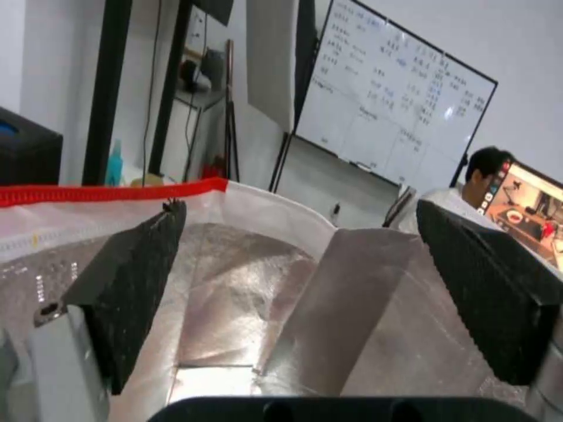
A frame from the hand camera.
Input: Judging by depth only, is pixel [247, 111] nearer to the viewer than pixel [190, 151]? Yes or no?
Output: No.
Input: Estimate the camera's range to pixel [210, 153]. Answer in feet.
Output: 8.9 ft.
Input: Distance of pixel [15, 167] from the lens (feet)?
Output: 1.6 ft.
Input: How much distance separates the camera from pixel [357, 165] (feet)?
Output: 9.3 ft.
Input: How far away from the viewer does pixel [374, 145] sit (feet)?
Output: 9.1 ft.
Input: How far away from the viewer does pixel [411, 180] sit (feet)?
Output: 9.5 ft.
